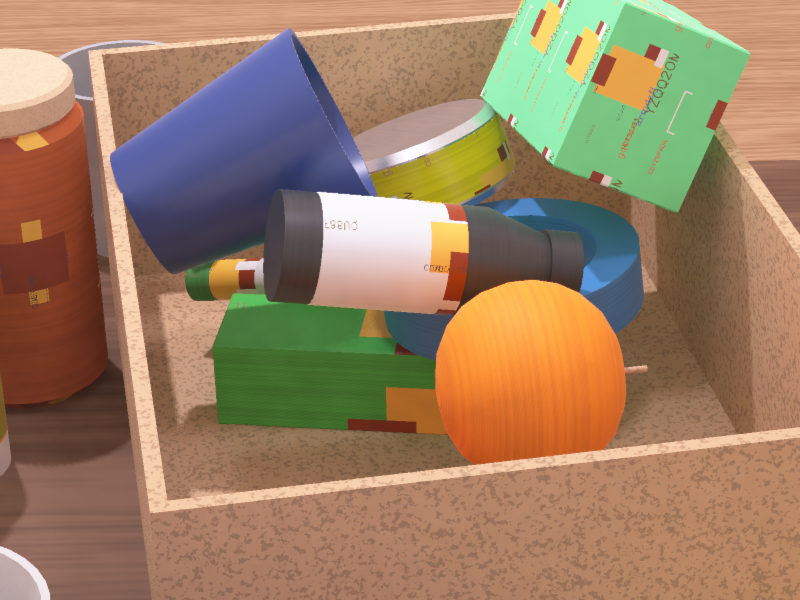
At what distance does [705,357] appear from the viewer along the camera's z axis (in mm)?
1009

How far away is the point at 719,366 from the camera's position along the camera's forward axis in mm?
988

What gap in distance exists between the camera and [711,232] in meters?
0.978

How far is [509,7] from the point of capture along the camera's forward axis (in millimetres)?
3354

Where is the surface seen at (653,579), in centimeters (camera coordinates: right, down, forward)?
(8.6, 9.5, 77.2)

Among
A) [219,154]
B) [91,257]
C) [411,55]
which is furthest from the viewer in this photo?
[411,55]

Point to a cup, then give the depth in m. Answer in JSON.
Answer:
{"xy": [237, 157], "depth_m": 0.911}

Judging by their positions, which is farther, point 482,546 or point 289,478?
point 289,478

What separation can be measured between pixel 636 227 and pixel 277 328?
217 mm

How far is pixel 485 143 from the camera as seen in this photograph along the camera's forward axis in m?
1.001

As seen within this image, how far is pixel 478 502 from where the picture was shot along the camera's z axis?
0.745m

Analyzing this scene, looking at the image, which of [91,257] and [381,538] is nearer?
[381,538]

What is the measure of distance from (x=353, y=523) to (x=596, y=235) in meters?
0.273

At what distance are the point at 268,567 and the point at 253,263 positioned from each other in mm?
290

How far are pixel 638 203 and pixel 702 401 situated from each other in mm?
140

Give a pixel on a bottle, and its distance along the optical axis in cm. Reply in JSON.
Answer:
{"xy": [404, 252], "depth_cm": 87.7}

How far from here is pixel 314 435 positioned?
3.209 feet

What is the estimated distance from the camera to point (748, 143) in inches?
115.53

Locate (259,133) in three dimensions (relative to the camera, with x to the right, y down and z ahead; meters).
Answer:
(-0.056, -0.066, 0.908)
